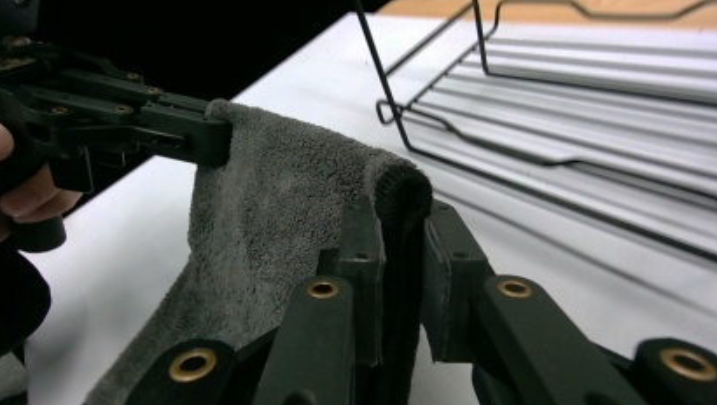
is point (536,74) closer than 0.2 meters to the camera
No
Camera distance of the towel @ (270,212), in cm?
16.4
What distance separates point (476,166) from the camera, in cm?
25.7
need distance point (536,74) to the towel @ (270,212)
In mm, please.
253
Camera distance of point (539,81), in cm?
29.6
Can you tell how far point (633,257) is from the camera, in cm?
18.2
